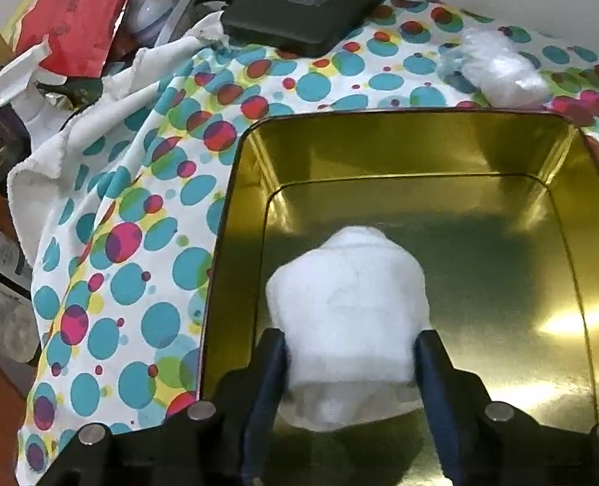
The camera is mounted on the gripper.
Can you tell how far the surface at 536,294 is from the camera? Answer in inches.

It's roughly 5.8 in from the lens.

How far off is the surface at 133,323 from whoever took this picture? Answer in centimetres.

Depth: 18.5 cm.

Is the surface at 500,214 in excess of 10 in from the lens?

nope

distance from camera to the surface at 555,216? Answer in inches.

The camera is 6.3 in from the surface at 555,216.

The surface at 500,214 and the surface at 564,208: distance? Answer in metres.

The distance is about 0.034 m.

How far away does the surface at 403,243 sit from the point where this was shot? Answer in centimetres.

Depth: 17.3 cm.

